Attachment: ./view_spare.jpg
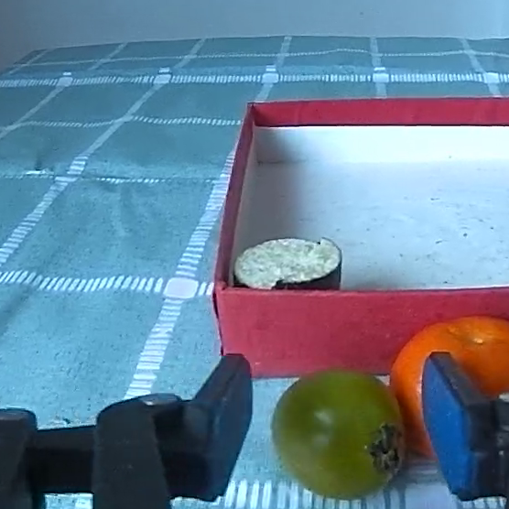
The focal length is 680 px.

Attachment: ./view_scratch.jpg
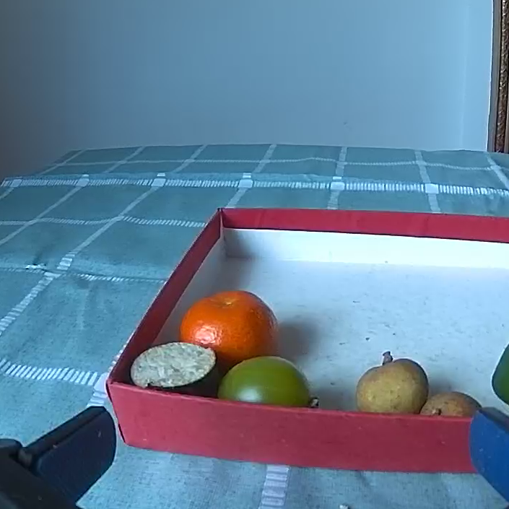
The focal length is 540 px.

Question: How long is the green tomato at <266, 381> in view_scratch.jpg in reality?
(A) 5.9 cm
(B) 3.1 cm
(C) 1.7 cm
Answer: B

